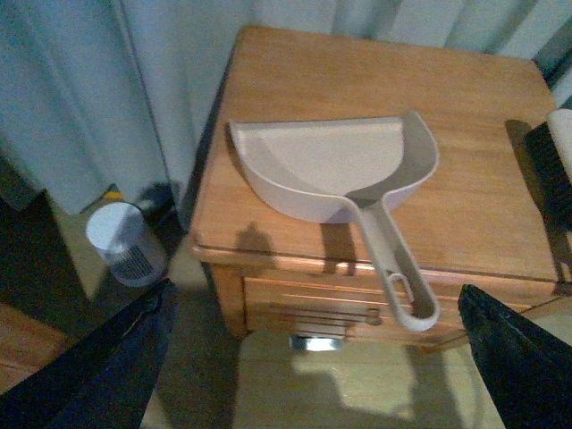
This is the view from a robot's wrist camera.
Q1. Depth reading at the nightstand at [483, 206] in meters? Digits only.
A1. 0.411

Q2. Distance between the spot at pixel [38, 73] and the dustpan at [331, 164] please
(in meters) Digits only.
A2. 0.490

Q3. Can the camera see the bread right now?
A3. No.

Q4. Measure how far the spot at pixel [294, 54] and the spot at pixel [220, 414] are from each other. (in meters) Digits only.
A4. 0.655

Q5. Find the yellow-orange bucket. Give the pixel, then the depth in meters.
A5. Not found.

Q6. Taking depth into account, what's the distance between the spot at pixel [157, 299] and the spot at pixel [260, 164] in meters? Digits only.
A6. 0.323

